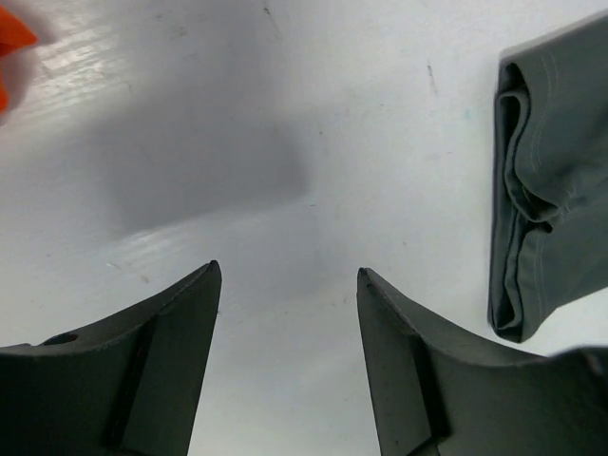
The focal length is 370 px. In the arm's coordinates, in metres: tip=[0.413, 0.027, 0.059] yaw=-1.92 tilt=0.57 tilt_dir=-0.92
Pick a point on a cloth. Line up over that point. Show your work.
Cloth: at (549, 232)
Where the gripper would land: (261, 229)
Offset right in the image ~ 0.195 m
Offset up in the image ~ -0.023 m
Image right, in the arm's axes = (cos(yaw), sin(yaw)) = (cos(-1.92), sin(-1.92)) = (-0.342, -0.940)
Image up, in the arm's axes = (-sin(yaw), cos(yaw)) = (0.940, -0.342)
Move = offset right * image right + offset up * image up = 0.195 * (-0.342, -0.940) + (-0.023) * (0.940, -0.342) = (-0.088, -0.175) m
New position = tip + move = (0.413, 0.027) + (-0.088, -0.175) = (0.325, -0.148) m
Length of the move = sqrt((-0.088)**2 + (-0.175)**2) = 0.196 m
Already lined up (within 0.02 m)? 0.196 >= 0.02, so no
